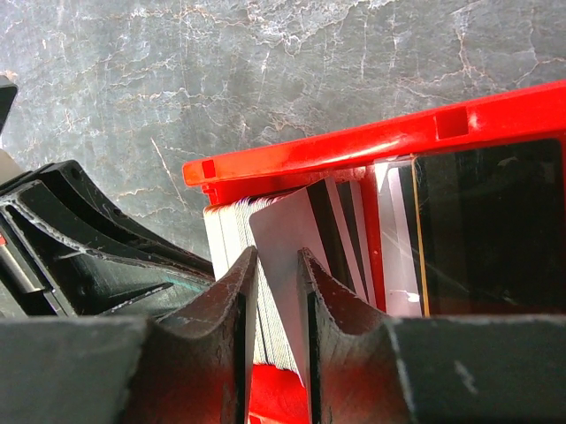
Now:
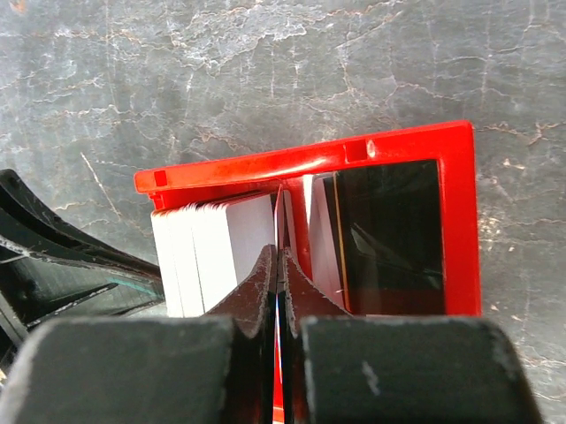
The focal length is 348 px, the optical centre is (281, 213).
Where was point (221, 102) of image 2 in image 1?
[300, 84]
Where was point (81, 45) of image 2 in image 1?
[155, 24]
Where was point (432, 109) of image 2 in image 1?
out of view
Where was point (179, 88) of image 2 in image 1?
[253, 69]
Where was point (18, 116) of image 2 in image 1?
[96, 99]
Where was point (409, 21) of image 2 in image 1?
out of view
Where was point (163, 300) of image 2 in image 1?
hidden
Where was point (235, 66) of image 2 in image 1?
[319, 42]
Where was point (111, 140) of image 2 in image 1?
[181, 125]
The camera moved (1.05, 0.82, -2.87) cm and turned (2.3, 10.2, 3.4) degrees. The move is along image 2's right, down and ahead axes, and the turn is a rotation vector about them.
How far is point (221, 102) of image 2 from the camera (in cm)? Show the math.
Same point in image 1: (300, 84)
Lens distortion: small
Corrected for the turn = (300, 84) rotated by (-2.3, -10.2, -3.4) degrees = (231, 100)
Parallax in x = 231 − 221 = 10 px
Pixels from centre = 231 − 281 = -50 px
Depth = (focal length × move right − pixels from centre × move ahead) ÷ parallax = (348 × 1.05 − (-50) × (-2.87)) ÷ 10 = (365.4 − 143.5) ÷ 10 = 221.9 ÷ 10 = 22.2 cm
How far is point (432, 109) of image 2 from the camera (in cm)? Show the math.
Same point in image 1: out of view, so can't triangulate
Depth ≈ 17.5 cm
